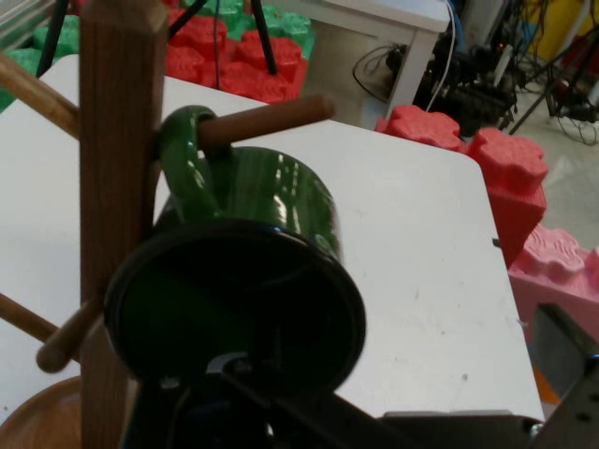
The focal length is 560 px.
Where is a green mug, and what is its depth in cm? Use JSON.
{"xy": [240, 273], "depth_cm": 23.6}
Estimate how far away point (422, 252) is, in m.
0.63
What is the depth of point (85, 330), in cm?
19.6
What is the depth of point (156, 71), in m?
0.17
